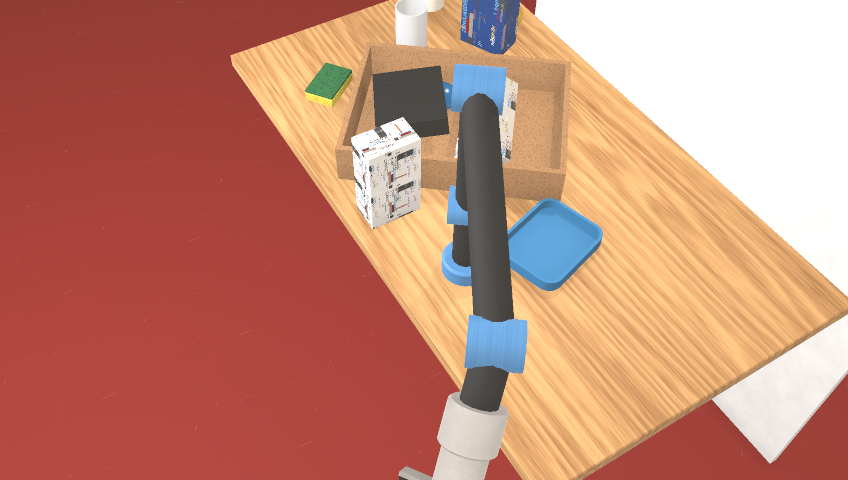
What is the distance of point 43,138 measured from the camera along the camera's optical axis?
2715 mm

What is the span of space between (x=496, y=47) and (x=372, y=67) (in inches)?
10.27

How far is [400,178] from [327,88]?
346mm

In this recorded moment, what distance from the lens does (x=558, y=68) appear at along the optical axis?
1588 mm

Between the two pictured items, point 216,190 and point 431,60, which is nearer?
point 431,60

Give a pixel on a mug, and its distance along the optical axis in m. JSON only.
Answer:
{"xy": [411, 22], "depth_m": 1.643}

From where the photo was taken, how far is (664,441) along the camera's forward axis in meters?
2.07

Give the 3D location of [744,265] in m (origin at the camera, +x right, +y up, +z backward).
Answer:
(0.535, -0.043, -1.375)

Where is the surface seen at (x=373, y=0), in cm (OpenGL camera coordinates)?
(-19.7, 93.3, -320.5)

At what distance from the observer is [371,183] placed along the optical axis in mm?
1325

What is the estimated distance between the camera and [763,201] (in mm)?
1684

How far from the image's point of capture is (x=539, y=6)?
2101 millimetres

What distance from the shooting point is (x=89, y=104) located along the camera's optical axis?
9.251 ft

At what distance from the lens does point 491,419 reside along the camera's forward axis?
34.70 inches

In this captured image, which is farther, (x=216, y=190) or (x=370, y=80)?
(x=216, y=190)

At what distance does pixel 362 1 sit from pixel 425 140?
1.83m

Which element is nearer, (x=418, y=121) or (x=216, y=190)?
(x=418, y=121)

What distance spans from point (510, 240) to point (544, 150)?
229 millimetres
